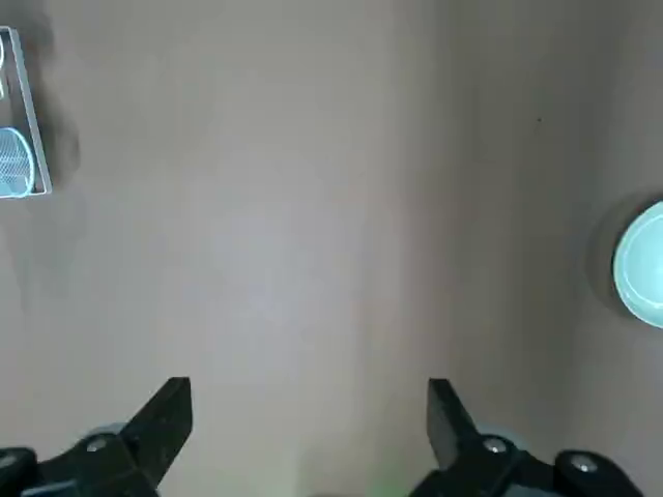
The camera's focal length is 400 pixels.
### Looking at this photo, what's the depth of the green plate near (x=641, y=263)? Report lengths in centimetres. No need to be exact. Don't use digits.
Fifty-five centimetres.

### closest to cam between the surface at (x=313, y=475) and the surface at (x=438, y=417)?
The surface at (x=438, y=417).

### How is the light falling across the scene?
The light is soft and uneven, with a pale glare near the middle and darker shading towards the right.

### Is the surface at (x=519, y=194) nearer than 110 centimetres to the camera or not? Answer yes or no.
Yes.

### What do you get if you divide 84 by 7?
Dividing 84 by 7 gives 12.

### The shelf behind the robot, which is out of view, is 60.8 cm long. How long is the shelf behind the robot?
The shelf is 60.8 cm long.

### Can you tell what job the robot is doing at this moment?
No clear task can be seen, as the gripper is open and isn't holding anything.

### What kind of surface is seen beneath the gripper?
A plain, slightly shiny greyish surface

